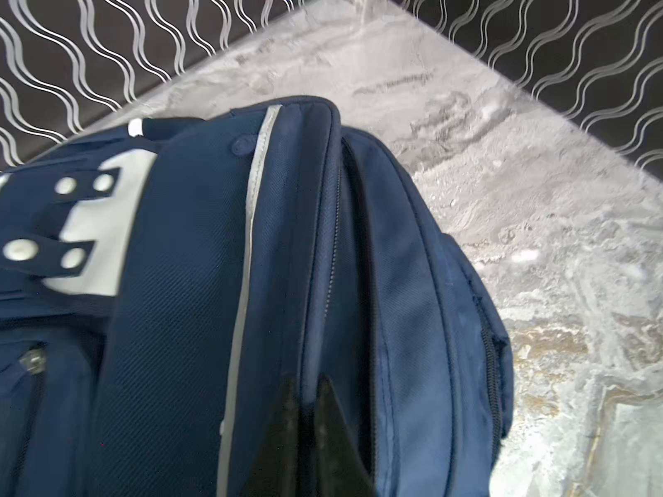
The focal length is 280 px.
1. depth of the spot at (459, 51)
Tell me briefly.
17.2 inches.
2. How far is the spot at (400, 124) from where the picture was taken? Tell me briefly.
Roughly 14.9 inches.
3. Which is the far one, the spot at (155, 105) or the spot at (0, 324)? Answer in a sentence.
The farther one is the spot at (155, 105).
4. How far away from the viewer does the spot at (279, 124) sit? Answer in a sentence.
I'd estimate 6.4 inches.
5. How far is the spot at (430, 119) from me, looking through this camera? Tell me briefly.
15.1 inches from the camera.
